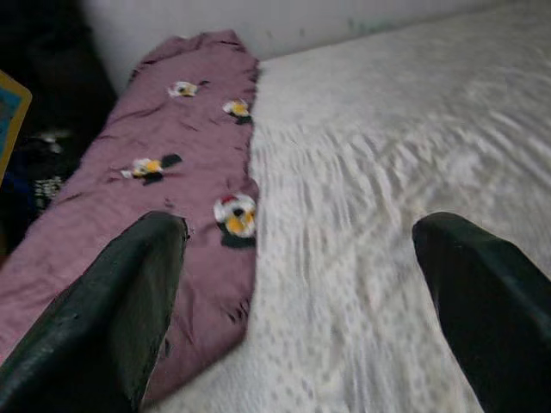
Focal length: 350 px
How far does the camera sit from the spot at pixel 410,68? 38.0 in
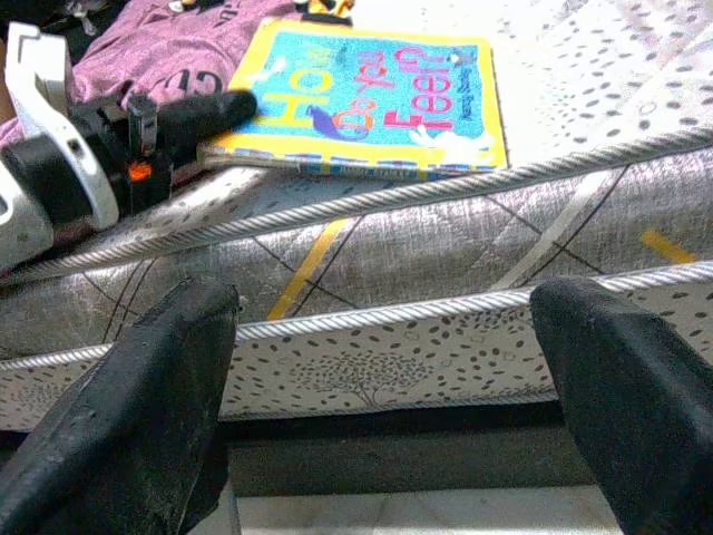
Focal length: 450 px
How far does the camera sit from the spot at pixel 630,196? 9.0 in
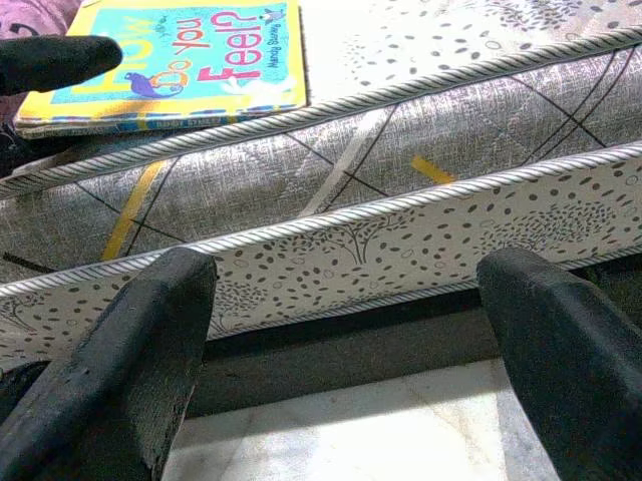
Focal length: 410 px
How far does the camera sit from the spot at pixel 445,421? 20.4 in
